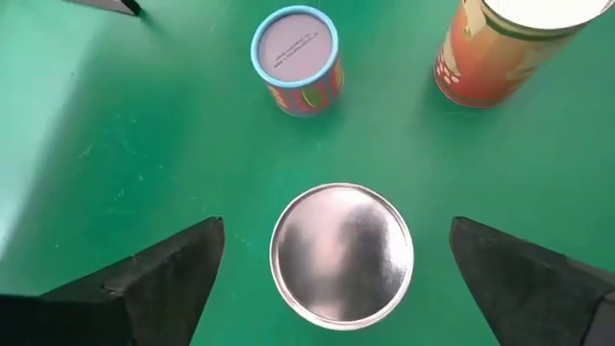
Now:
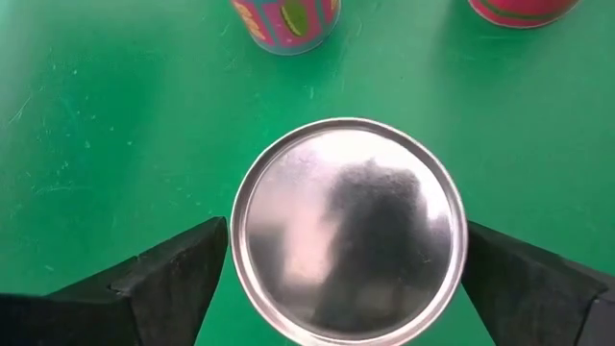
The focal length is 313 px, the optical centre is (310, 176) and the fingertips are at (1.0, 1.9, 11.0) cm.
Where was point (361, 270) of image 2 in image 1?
[350, 279]
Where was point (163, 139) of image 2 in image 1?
[200, 175]
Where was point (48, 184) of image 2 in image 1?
[107, 207]
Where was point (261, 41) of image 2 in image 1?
[284, 108]
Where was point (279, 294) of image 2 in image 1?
[296, 289]
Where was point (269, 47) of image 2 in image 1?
[289, 112]
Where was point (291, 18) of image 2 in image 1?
[308, 97]
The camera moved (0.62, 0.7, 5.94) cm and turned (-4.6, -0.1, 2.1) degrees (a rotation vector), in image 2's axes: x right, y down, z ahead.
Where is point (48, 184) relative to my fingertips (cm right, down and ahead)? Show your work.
In image 1: (107, 207)
Lens distortion: small
With the camera's turn undone = (107, 207) rotated by (4.6, 0.1, -2.1) degrees = (110, 189)
Shift in x = 110 - 48 = 62 px
Pixels from centre = 110 - 310 = -200 px
Depth = (focal length × move right - pixels from centre × move ahead) / shift = (313 × 0.62 - (-200) × 5.94) / 62 = (194.06 - (-1188)) / 62 = 1382.06 / 62 = 22.3 cm
Right of the camera ≈ -19.0 cm
Down from the camera ≈ 0.6 cm
Offset = (right, down, depth) - fingertips = (-19.0, 0.6, 22.3) - (1.0, 1.9, 11.0) = (-20.0, -1.3, 11.3) cm
If I closed now, would that point be between the fingertips? no
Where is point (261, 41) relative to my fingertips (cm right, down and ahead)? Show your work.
In image 1: (284, 108)
Lens distortion: small
With the camera's turn undone = (284, 108) rotated by (4.6, 0.1, -2.1) degrees = (281, 82)
Shift in y = 82 - 41 = 41 px
Pixels from centre = 82 - 176 = -94 px
Depth = (focal length × move down - pixels from centre × move ahead) / shift = (313 × 0.7 - (-94) × 5.94) / 41 = (219.1 - (-558.36)) / 41 = 777.46 / 41 = 19.0 cm
Right of the camera = (x - centre x) × depth / focal length = (261 - 310) × 19.0 / 313 = -3.0 cm
Down from the camera = (y - centre y) × depth / focal length = (41 - 176) × 19.0 / 313 = -8.2 cm
Offset = (right, down, depth) - fingertips = (-3.0, -8.2, 19.0) - (1.0, 1.9, 11.0) = (-4.0, -10.1, 8.0) cm
If I closed now, would that point be between the fingertips? no
